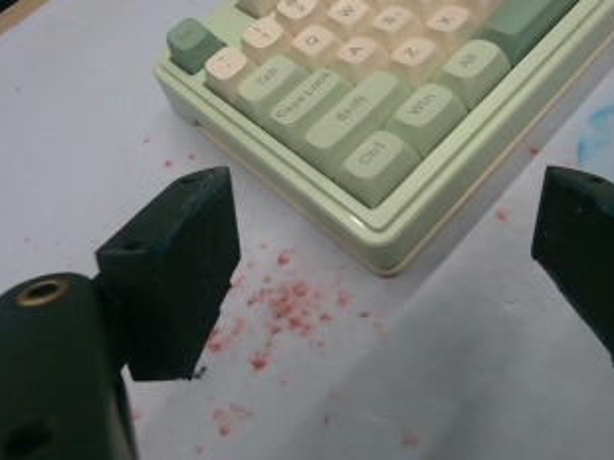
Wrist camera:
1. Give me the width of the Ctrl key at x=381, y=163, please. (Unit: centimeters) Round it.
2 cm, roughly.
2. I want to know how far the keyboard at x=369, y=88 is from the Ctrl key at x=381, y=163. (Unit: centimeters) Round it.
I'd say 3 cm.
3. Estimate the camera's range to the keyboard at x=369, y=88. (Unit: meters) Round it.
I'd estimate 0.14 m.
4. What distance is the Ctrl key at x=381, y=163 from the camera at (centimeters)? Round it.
Its depth is about 13 cm.
